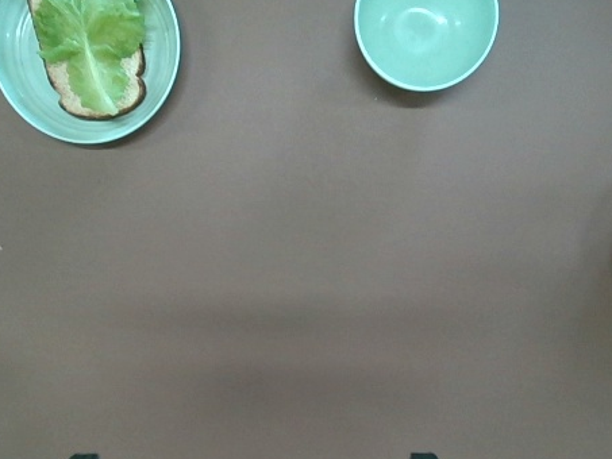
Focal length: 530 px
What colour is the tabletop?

Greyish brown

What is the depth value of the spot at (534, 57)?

56.1 cm.

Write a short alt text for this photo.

A slice of bread topped with lettuce sits on a plate, with an empty bowl nearby on a plain surface.

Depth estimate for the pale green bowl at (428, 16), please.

54.8 cm.

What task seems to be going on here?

Making a sandwich

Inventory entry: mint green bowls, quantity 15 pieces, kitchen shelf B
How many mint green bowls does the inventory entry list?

The entry lists 15 pieces.

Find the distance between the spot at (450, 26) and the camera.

54.6 cm.

